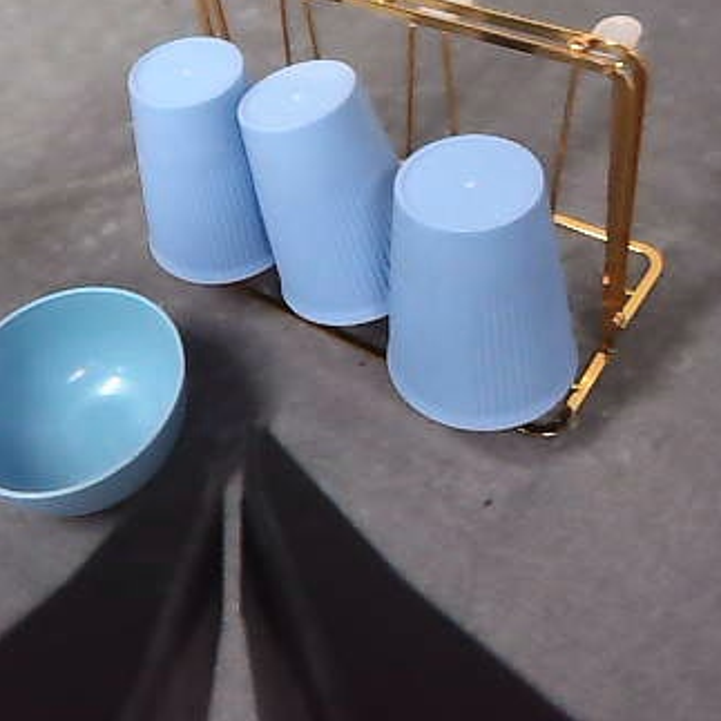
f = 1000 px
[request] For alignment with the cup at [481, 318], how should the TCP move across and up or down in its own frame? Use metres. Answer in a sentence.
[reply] It's 0.099 metres right and 0.106 metres down in the gripper's frame.
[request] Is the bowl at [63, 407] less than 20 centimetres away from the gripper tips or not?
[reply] Nope.
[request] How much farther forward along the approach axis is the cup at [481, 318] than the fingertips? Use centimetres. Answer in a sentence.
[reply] Along the tool axis, the cup at [481, 318] sits beyond the tool tip by 24.9 centimetres.
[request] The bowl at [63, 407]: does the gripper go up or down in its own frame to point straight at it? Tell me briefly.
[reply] Shift down.
